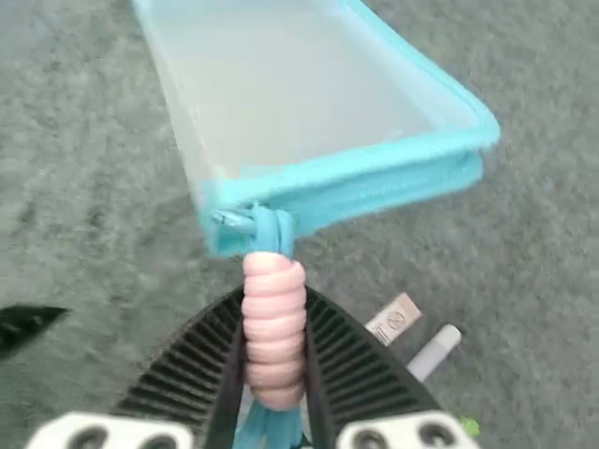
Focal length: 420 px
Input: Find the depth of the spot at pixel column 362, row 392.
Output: Around 0.089 metres
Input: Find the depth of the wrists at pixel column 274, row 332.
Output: Around 0.113 metres
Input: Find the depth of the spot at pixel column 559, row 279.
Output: Around 0.284 metres
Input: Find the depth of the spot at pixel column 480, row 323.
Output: Around 0.272 metres
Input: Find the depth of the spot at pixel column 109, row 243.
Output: Around 0.250 metres
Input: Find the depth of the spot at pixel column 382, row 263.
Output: Around 0.270 metres
